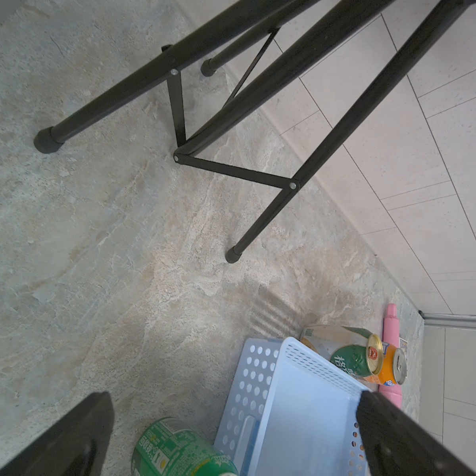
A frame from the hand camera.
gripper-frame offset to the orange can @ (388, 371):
Right 24.3 cm, down 26.4 cm and forward 23.3 cm
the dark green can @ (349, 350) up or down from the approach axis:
Down
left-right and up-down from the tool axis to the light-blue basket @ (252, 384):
Right 1.8 cm and down 18.1 cm
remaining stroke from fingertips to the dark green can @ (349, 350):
21.8 cm
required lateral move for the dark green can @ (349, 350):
Right
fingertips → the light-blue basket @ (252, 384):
23.5 cm
